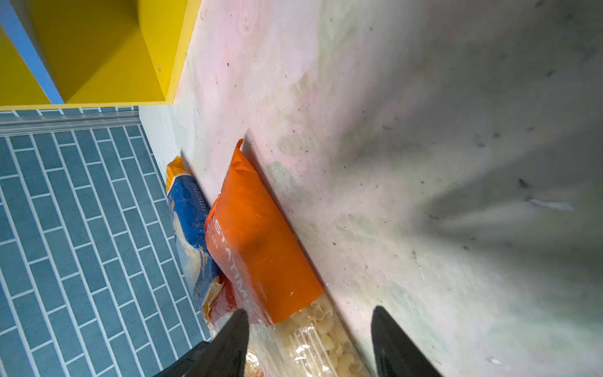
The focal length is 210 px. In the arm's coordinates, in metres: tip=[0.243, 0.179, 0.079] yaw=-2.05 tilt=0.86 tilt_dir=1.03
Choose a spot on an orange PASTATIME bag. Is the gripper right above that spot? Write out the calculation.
Orange PASTATIME bag: at (254, 248)
Spot straight below the gripper: (383, 252)
Gap right in the image ≈ -0.100 m
Gap up in the image ≈ -0.034 m
Image right, in the arm's axes = (cos(yaw), sin(yaw)) = (cos(-2.05), sin(-2.05)) = (-0.461, -0.887)
Image up, in the arm's axes = (-sin(yaw), cos(yaw)) = (0.887, -0.461)
Move = gap right × image right + gap up × image up = -0.100 × (-0.461, -0.887) + (-0.034) × (0.887, -0.461) = (0.016, 0.104) m
New position = tip + move = (0.243, 0.179) + (0.016, 0.104) = (0.259, 0.283) m
Distance to move = √(0.016² + 0.104²) = 0.105 m
Lined up (within 0.02 m)? 0.105 ≥ 0.02, so no
